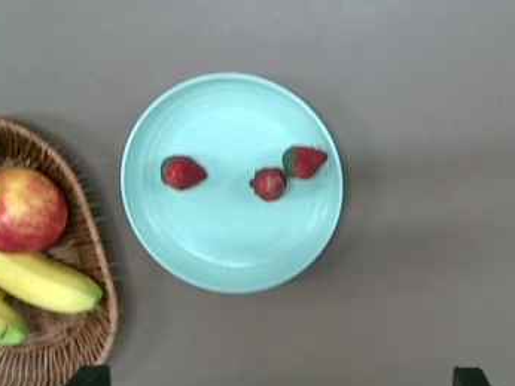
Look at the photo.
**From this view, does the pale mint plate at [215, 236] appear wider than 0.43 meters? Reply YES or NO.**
NO.

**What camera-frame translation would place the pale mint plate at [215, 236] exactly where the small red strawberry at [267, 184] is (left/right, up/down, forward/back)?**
Right 0.052 meters, then up 0.050 meters, then back 0.042 meters.

